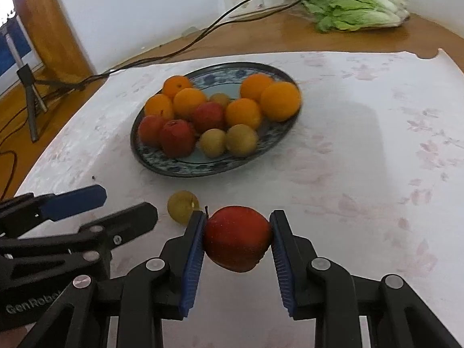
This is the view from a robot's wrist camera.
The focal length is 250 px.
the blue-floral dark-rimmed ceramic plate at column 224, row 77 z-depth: 29.6 cm.
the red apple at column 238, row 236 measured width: 2.9 cm.
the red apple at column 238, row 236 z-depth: 10.1 cm.
